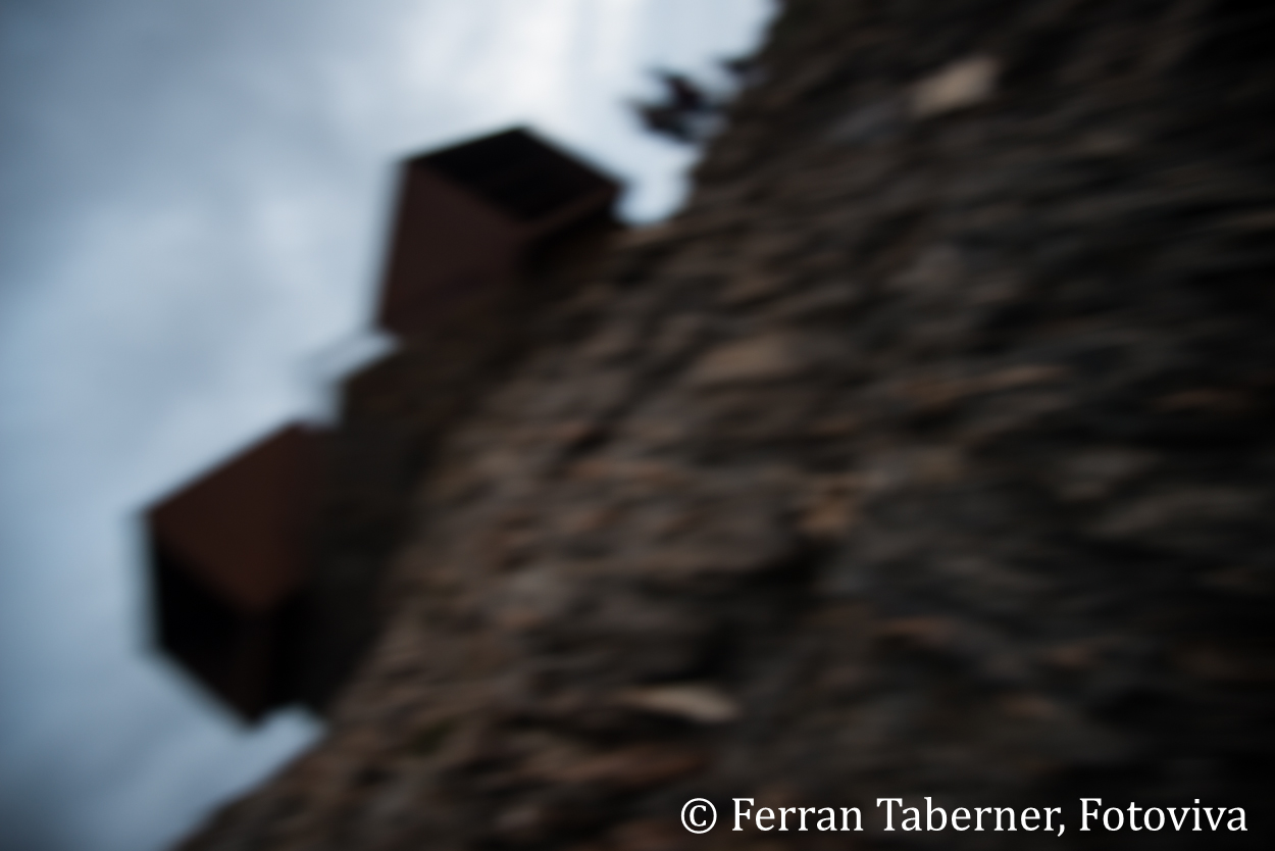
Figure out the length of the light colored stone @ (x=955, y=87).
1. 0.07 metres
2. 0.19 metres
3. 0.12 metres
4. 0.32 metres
4

